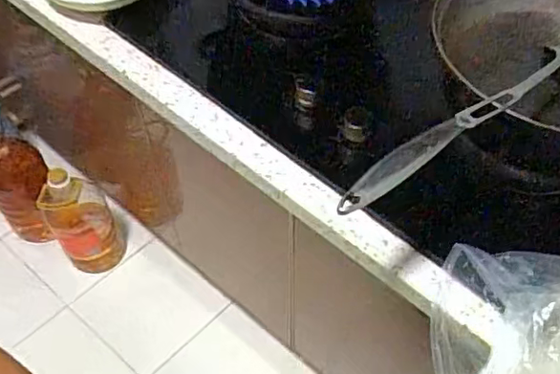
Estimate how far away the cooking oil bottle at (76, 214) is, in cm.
144.2
